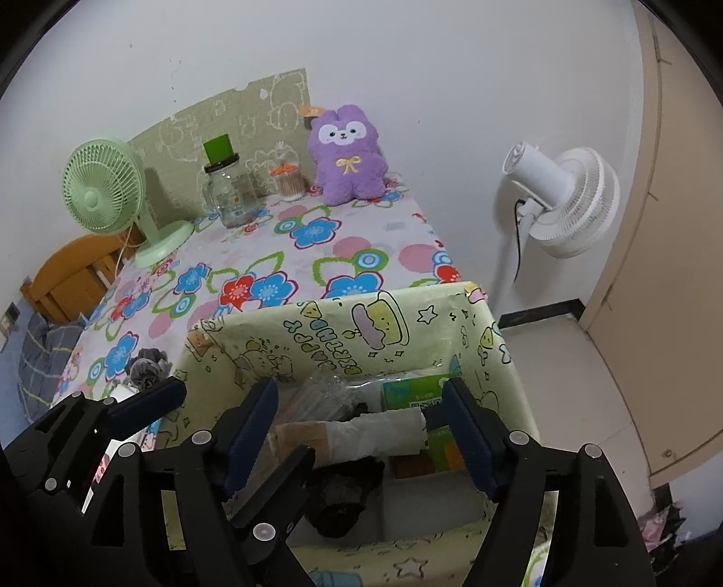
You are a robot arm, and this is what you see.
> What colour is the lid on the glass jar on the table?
Bright green
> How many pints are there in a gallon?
Eight pints
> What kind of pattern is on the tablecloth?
Colourful flowers and circles
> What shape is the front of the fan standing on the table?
The front of the fan is round.
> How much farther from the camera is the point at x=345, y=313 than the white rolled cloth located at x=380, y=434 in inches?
1.0in.
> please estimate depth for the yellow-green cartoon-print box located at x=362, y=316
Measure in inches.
6.7in.
